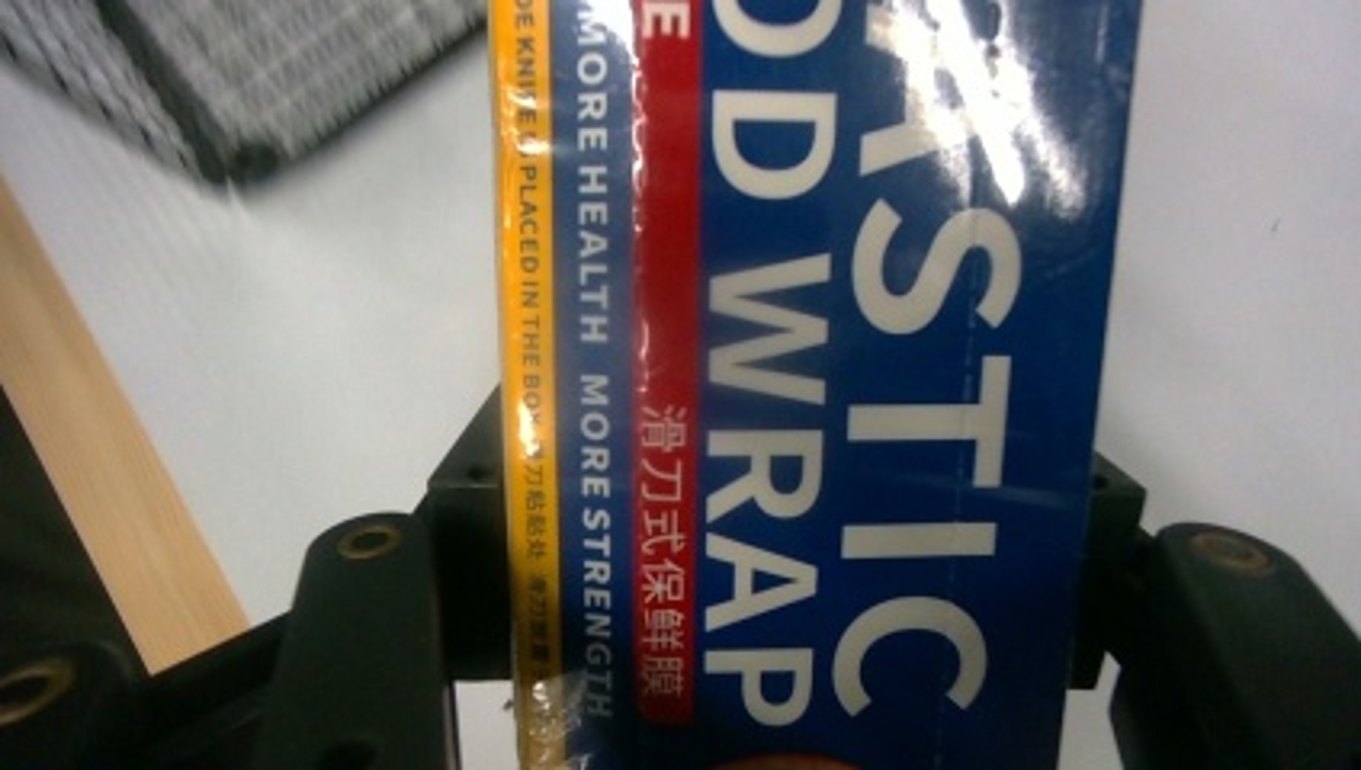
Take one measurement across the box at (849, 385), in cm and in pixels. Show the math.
True size ≈ 4.8 cm
Endpoints: (505, 385), (1096, 385)
Size in the image = 1096 − 505 = 591 px
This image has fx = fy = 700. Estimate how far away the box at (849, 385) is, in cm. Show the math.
Distance from the camera = focal length × true size ÷ size in the image = 700 × 4.8 ÷ 591 = 5.7 cm
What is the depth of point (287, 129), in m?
0.229
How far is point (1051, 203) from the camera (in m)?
0.053
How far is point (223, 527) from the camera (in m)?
0.210
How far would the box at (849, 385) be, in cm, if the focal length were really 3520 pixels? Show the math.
Distance from the camera = focal length × true size ÷ size in the image = 3520 × 4.8 ÷ 591 = 28.6 cm
